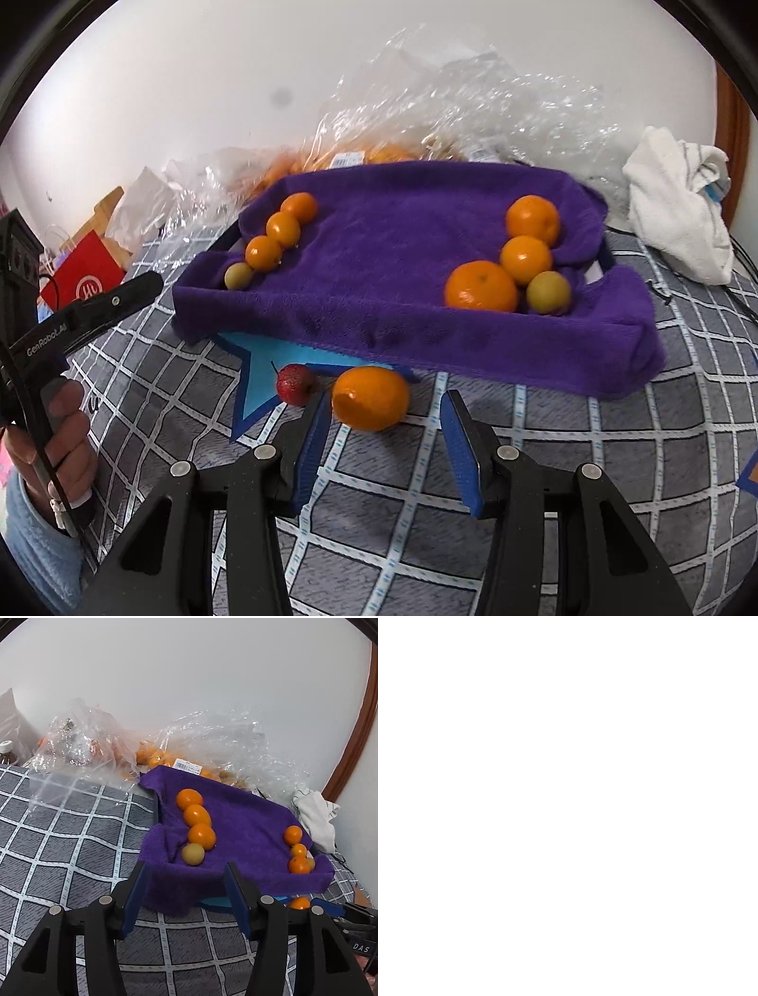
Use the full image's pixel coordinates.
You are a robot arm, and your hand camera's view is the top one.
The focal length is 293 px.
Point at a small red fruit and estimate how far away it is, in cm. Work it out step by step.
Pixel: (296, 384)
Endpoints: (292, 405), (301, 363)
Span in the image = √((301 − 292)² + (405 − 363)²) = 43 px
Physical span ≈ 2.3 cm
Distance = focal length × physical span ÷ span in the image = 293 × 2.3 ÷ 43 = 15.7 cm
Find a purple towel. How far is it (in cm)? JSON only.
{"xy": [407, 227], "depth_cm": 24.4}
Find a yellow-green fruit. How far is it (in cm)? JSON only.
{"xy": [548, 292], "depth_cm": 14.4}
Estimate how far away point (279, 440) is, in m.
0.082
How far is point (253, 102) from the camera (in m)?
0.378
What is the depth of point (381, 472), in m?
0.123
